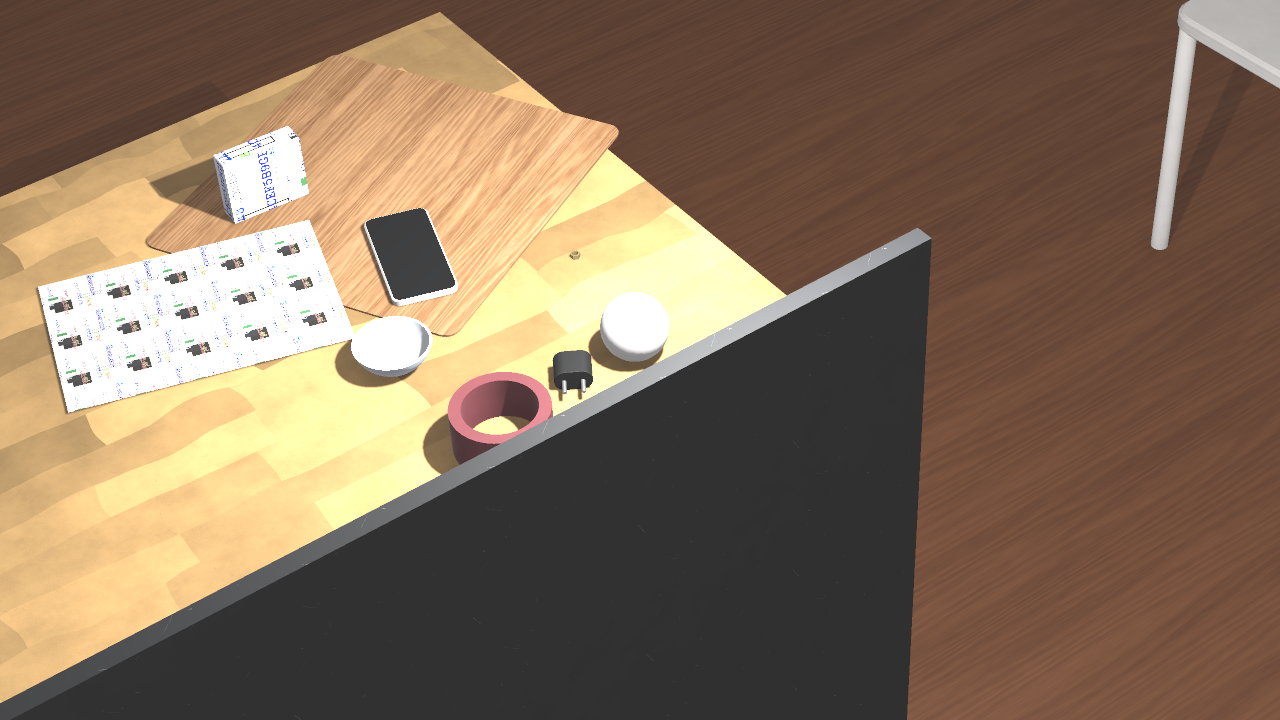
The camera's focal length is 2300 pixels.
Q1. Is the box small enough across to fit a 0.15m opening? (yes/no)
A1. Yes.

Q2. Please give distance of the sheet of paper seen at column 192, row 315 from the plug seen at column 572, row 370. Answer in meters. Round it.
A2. 0.4m.

